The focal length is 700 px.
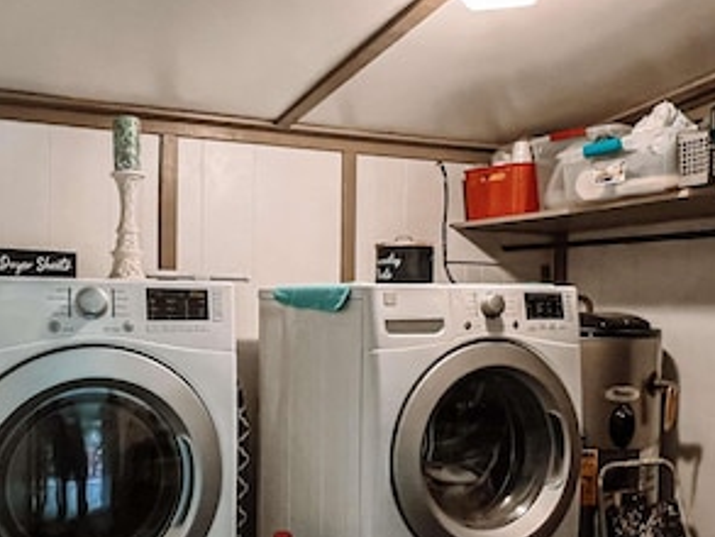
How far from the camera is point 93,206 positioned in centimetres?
233

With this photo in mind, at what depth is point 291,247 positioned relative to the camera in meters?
2.67

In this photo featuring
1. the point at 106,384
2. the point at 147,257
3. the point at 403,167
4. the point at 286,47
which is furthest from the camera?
the point at 403,167

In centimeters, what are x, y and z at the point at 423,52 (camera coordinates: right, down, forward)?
(17, -61, 217)

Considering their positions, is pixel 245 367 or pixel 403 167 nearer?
pixel 245 367

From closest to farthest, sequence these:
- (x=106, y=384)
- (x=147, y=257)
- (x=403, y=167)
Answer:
(x=106, y=384) → (x=147, y=257) → (x=403, y=167)

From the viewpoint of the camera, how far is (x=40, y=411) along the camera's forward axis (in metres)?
1.35

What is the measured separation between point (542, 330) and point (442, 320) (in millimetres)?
305

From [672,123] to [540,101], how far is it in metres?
0.51

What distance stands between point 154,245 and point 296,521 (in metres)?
1.08

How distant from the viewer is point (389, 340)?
1.67 m

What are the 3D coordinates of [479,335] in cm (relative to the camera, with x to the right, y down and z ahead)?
(29, 18, 179)

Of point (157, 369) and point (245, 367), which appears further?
point (245, 367)

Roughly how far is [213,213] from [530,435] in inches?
52.3

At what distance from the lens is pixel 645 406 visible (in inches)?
92.3

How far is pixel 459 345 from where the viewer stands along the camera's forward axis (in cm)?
176

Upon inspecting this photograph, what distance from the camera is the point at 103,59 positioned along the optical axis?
2015mm

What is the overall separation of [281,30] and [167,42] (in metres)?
0.32

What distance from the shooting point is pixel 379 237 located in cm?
286

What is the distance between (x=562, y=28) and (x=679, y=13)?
0.93 feet

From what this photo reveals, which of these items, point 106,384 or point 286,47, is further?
point 286,47

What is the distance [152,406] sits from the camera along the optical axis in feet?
4.71

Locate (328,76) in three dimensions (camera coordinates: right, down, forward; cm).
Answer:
(-11, -58, 226)
